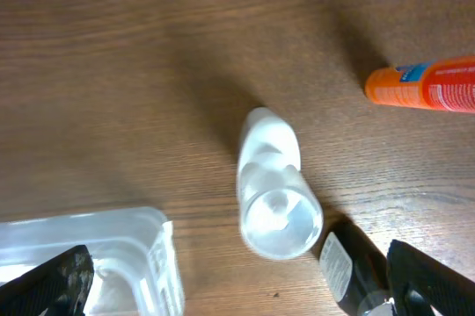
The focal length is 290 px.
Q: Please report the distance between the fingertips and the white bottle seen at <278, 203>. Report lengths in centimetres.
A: 2.9 centimetres
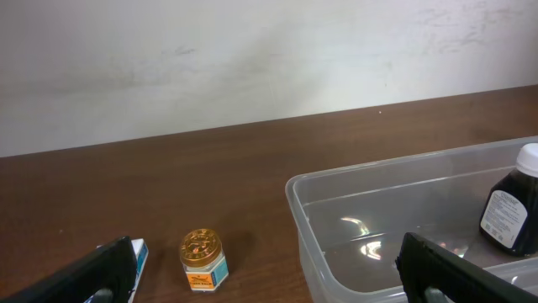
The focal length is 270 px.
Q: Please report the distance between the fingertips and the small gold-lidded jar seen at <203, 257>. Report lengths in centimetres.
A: 17.3 centimetres
